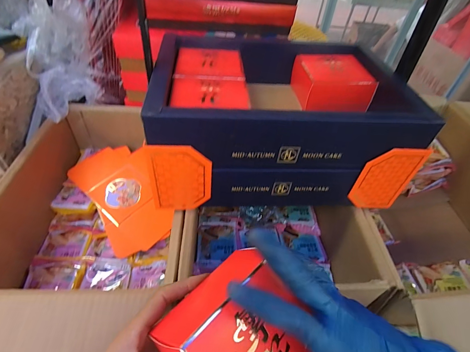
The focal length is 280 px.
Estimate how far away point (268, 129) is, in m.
0.387
